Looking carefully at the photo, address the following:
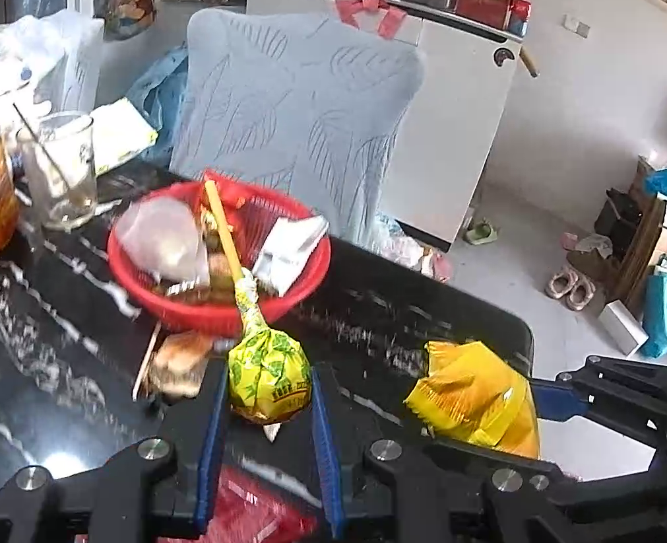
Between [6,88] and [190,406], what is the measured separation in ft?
1.78

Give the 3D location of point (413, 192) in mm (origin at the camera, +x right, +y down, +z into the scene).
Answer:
(357, -340, 1729)

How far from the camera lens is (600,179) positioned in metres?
2.26

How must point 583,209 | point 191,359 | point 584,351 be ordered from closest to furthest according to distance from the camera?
point 191,359 < point 584,351 < point 583,209

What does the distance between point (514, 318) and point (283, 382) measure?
0.36m

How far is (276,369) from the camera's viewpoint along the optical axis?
10.6cm

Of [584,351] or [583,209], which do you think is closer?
[584,351]

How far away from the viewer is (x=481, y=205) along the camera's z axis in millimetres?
2322

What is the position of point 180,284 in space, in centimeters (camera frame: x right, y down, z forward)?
(-9.9, 0.9, 25.1)

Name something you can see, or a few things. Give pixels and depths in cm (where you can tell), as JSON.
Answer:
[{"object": "red basket", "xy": [301, 285], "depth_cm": 28.8}, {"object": "yellow stick", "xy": [222, 232]}, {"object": "green-wrapped lollipop", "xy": [268, 374], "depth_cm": 10.5}]

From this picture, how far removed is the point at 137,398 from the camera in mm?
245

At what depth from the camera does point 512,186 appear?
2.55m

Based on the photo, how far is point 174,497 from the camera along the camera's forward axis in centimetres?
6.5

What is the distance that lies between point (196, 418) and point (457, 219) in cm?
175.9

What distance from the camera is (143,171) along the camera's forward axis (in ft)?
1.57

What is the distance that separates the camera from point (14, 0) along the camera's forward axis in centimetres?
122.4

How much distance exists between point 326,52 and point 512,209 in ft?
7.03

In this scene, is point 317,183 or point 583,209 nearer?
point 317,183
